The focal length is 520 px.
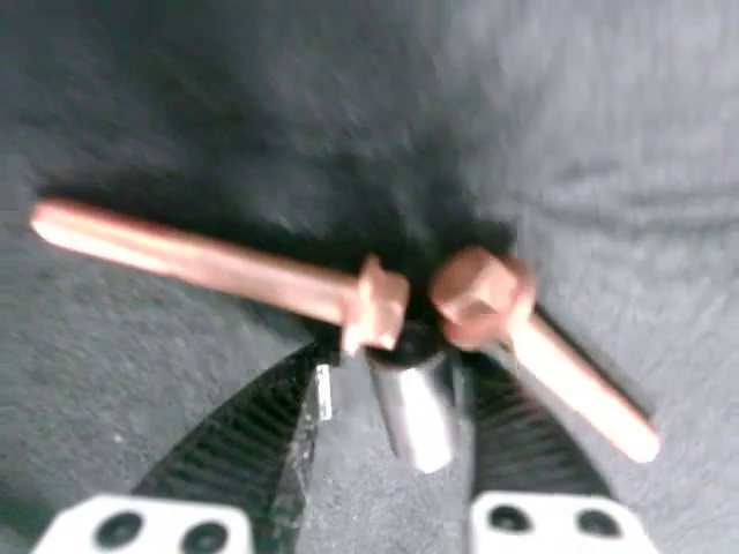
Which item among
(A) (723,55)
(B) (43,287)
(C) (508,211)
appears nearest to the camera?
(A) (723,55)

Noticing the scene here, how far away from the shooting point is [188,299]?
0.126 m

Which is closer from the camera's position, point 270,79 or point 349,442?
point 270,79

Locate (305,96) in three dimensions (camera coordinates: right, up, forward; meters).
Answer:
(-0.011, 0.031, 0.095)

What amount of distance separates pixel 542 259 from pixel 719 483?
9.7 cm

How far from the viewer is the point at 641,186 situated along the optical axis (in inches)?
3.89

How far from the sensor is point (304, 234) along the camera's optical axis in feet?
0.373

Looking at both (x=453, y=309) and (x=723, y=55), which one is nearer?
(x=723, y=55)

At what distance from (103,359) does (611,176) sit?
130 mm

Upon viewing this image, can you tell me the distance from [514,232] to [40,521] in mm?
208

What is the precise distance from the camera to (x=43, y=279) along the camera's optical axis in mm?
126

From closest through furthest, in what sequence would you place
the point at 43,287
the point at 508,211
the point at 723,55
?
the point at 723,55 → the point at 508,211 → the point at 43,287

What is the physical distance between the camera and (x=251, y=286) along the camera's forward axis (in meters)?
0.115

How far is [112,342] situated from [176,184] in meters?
0.053

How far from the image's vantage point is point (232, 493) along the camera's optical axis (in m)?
0.084

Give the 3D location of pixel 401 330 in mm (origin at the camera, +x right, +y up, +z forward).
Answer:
(8, -14, 117)

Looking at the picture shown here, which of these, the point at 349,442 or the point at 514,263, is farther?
the point at 349,442

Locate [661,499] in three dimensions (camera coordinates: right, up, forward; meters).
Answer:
(0.088, -0.068, 0.155)

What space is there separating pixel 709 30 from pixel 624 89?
1.4 cm

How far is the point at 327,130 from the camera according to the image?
99 mm

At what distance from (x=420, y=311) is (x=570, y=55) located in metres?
0.058

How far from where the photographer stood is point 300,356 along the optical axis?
0.122 m

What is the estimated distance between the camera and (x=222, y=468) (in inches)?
3.48
